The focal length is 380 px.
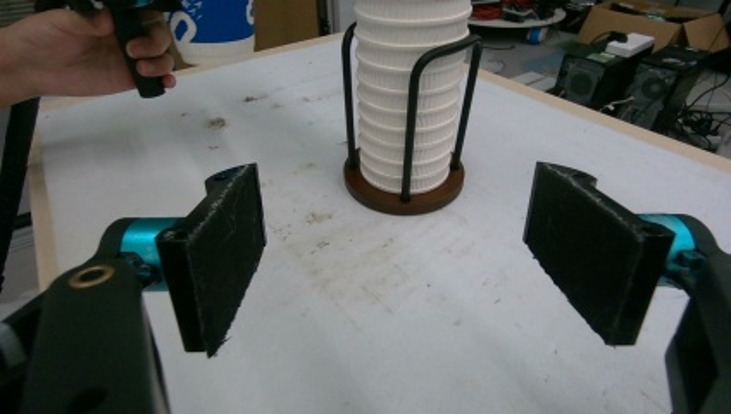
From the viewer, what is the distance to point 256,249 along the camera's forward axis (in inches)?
4.10

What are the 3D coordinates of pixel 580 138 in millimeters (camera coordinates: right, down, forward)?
(225, -70, 390)

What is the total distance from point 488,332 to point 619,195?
0.628ft

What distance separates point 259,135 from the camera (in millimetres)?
405

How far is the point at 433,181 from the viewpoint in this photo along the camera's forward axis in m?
0.304

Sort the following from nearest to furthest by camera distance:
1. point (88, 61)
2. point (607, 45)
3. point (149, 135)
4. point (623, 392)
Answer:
1. point (623, 392)
2. point (88, 61)
3. point (149, 135)
4. point (607, 45)

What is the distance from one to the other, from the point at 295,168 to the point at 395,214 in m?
0.114

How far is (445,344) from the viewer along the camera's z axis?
0.711 ft

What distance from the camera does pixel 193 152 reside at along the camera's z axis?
1.252 feet

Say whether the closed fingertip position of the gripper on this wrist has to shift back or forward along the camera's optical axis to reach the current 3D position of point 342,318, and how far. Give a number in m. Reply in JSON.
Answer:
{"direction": "forward", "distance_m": 0.119}

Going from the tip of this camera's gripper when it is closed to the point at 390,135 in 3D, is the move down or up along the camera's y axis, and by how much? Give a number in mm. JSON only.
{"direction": "up", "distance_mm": 58}

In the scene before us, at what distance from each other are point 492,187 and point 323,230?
6.04 inches

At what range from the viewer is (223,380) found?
0.666ft

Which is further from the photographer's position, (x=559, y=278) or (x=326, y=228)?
(x=326, y=228)

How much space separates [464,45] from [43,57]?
13.47 inches

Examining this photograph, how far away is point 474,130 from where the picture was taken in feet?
1.334

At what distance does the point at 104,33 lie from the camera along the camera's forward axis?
0.297m

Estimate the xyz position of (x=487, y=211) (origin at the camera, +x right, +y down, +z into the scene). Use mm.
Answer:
(99, 4, 306)

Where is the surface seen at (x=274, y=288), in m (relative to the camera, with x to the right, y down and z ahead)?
(-0.060, 0.055, 0.249)

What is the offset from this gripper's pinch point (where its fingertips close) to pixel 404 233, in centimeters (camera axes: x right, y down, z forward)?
(2.1, 1.4, 17.4)

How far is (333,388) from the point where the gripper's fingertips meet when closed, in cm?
12.8

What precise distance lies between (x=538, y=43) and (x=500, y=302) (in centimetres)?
290.2

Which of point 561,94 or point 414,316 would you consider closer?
point 414,316

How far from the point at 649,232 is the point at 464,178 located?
0.275 meters

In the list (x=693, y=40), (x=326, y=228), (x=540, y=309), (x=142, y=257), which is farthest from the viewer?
(x=693, y=40)

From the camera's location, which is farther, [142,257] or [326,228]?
[326,228]

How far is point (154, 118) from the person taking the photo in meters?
0.444
